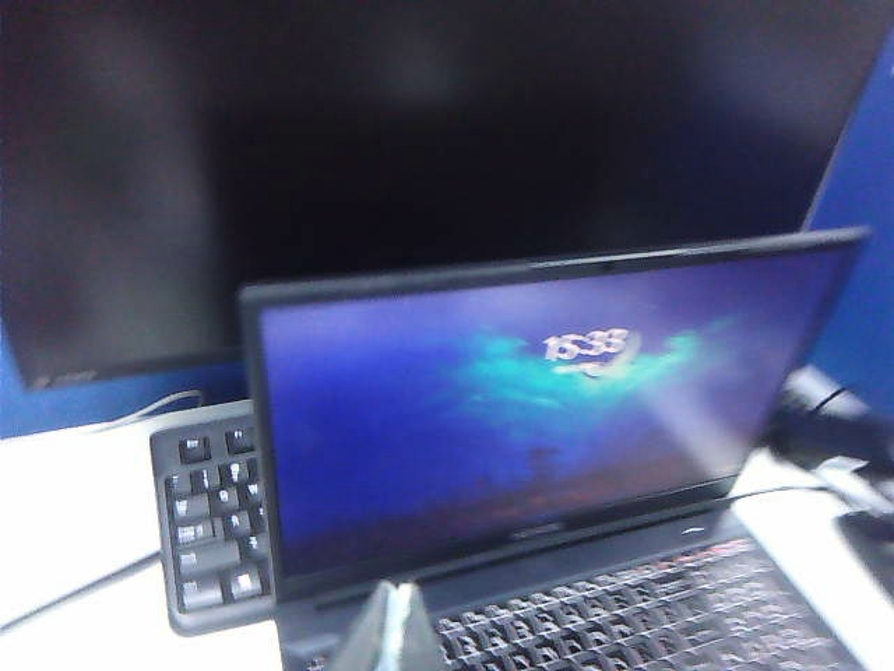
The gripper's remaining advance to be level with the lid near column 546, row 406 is 24.8 centimeters.
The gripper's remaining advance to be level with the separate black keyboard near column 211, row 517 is 25.7 centimeters.
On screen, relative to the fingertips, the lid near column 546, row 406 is higher.
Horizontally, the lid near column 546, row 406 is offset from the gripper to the right.
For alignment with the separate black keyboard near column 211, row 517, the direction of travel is left.
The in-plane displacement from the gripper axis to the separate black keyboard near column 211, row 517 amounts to 16.3 centimeters to the left and 24.2 centimeters down.
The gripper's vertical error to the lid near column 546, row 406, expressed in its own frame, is 14.1 centimeters down.
